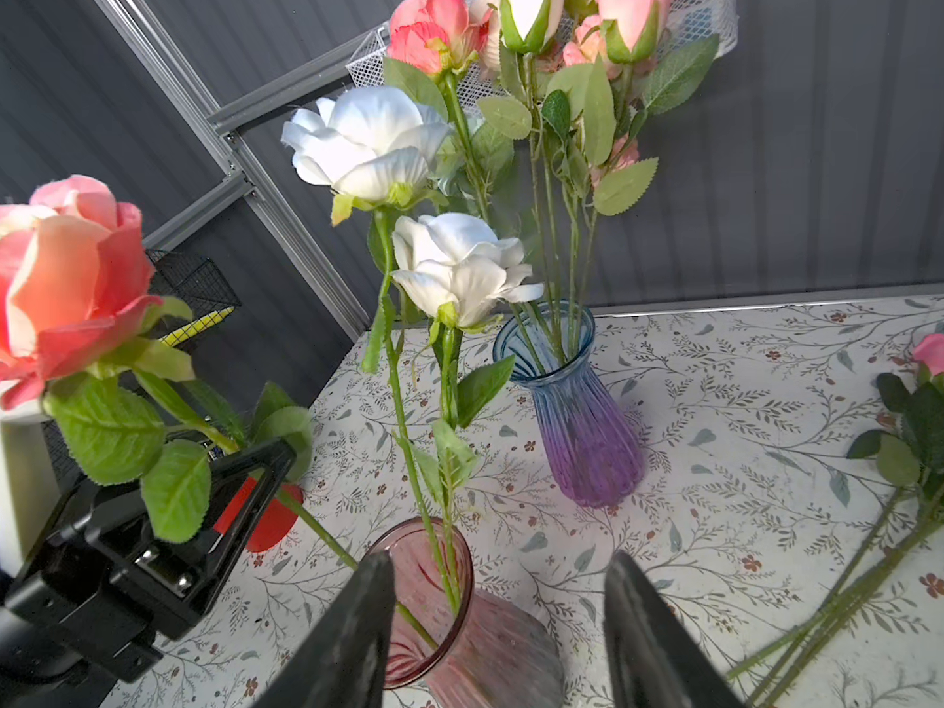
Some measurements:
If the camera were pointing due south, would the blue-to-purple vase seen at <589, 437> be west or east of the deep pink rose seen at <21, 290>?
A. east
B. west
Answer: B
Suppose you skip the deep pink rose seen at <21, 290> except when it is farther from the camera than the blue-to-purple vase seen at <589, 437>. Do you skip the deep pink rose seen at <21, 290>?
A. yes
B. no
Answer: A
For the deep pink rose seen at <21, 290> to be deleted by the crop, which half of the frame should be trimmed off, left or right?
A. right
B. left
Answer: B
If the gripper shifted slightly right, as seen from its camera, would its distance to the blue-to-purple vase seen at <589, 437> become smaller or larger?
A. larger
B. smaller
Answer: B
